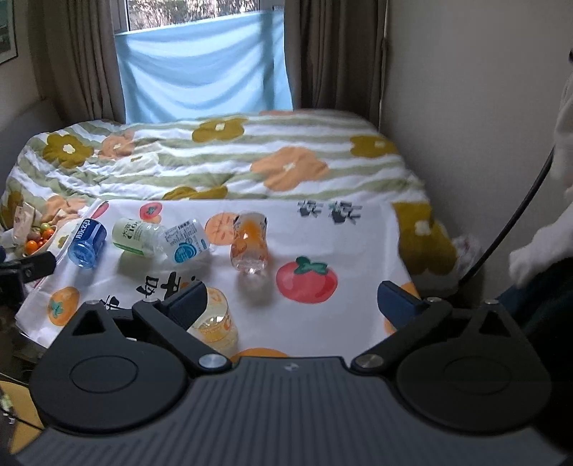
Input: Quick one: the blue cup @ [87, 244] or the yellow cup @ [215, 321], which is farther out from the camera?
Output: The blue cup
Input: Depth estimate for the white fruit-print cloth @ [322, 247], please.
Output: 46.2 centimeters
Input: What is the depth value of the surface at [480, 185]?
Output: 71.6 centimeters
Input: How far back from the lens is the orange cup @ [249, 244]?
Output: 39.2 centimeters
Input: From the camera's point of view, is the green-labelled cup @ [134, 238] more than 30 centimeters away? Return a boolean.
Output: True
